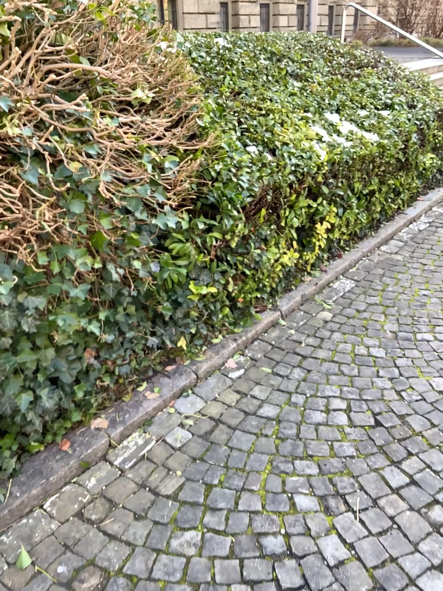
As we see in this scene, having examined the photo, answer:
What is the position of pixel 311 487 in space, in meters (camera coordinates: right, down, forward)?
(0.35, 0.75, 1.87)

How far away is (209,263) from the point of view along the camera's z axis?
2.56 meters

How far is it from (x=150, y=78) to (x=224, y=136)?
0.45 metres

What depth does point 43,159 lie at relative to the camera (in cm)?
189

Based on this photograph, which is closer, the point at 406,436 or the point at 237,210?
the point at 406,436

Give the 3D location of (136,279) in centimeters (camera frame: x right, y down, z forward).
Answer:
(-37, -4, 216)

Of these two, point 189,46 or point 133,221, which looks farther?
point 189,46

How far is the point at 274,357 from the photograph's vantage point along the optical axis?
2.64 metres

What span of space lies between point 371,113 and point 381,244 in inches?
48.5

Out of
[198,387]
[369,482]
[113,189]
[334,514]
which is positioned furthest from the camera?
[198,387]

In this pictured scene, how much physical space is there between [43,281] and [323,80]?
136 inches

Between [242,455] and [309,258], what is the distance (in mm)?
1718

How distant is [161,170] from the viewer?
2.41 m

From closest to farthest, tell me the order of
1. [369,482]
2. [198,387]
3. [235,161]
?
[369,482], [198,387], [235,161]

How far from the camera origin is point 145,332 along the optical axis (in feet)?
7.56

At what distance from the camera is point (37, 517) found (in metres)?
1.80

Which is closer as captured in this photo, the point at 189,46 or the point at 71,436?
the point at 71,436

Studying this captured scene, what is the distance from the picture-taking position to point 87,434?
2090 mm

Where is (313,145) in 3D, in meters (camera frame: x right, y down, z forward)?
(0.63, -0.97, 3.34)

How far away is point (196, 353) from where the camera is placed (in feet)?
8.49

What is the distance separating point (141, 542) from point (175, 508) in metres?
0.17

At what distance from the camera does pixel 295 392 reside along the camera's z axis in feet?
7.85

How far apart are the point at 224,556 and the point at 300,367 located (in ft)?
3.69
